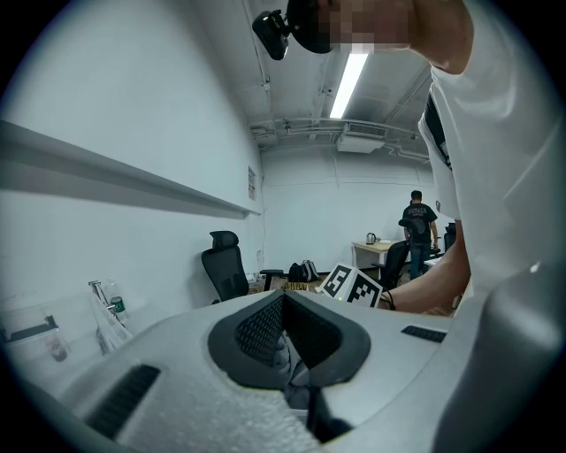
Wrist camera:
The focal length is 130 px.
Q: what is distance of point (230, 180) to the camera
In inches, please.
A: 54.1in
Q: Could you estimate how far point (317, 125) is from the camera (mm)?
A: 1953mm
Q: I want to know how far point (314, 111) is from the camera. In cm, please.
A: 166.2cm
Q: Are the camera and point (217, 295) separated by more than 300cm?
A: No
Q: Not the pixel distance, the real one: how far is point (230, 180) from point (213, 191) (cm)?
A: 35.4cm
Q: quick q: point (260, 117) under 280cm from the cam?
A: Yes
